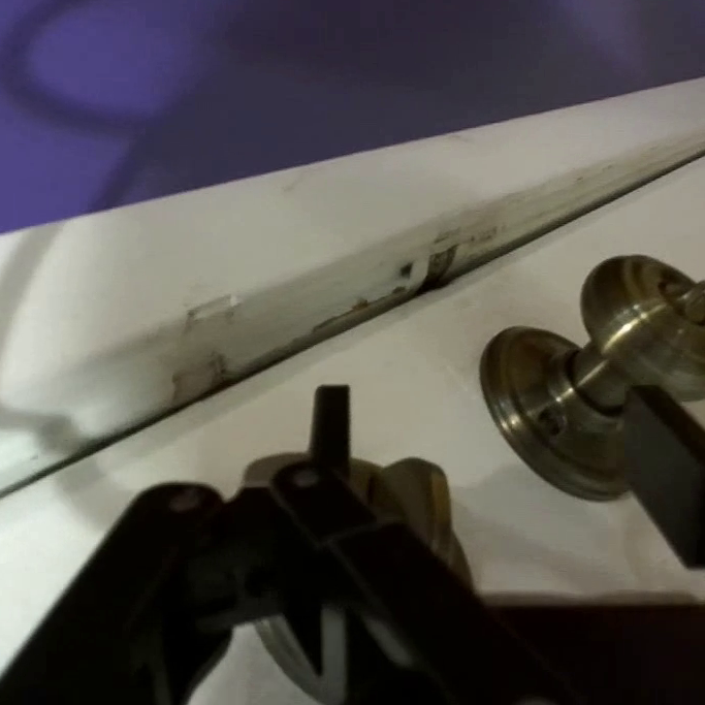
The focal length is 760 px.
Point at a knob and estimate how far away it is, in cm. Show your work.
Location: (556, 383)
Edge pixels: (520, 456), (687, 276)
Apparent size = √((687 - 520)² + (456 - 276)²) = 246 px
Physical size ≈ 7.6 cm
Depth = focal length × physical size / apparent size = 760 × 7.6 / 246 = 23.5 cm
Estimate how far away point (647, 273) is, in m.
0.232
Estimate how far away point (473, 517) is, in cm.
21.6
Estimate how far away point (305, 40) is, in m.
0.334
